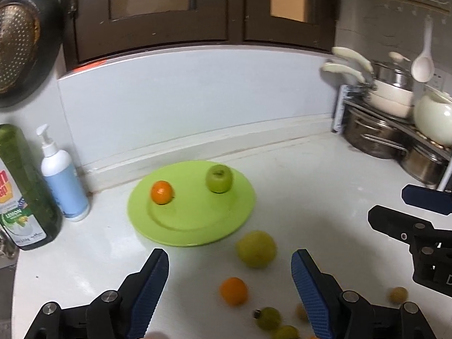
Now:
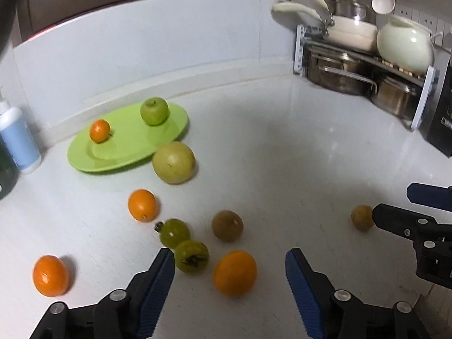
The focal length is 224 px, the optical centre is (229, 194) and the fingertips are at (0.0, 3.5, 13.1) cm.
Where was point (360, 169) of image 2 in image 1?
[398, 252]
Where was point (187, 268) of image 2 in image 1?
out of view
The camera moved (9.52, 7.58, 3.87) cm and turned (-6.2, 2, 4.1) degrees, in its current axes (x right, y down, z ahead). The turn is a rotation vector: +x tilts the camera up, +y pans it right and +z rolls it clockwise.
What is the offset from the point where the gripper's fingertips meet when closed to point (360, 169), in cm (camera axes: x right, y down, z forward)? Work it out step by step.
Match in image 1: (398, 252)
Lens distortion: too large to triangulate
Depth by eye ≈ 28.2 cm
Right of the camera ≈ 18.9 cm
Down from the camera ≈ -3.7 cm
From the fingertips = (right, down, depth) − fingertips = (18.9, -3.7, 28.2) − (0.0, 3.5, 13.1) = (18.9, -7.2, 15.1) cm
Is that point where the fingertips would close? no
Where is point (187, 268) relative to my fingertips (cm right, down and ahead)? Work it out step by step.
Match in image 1: out of view, so can't triangulate
Depth by eye ≈ 17.1 cm
Right of the camera ≈ -3.4 cm
Down from the camera ≈ 5.9 cm
From the fingertips = (right, down, depth) − fingertips = (-3.4, 5.9, 17.1) − (0.0, 3.5, 13.1) = (-3.4, 2.4, 4.0) cm
Is that point where the fingertips would close? no
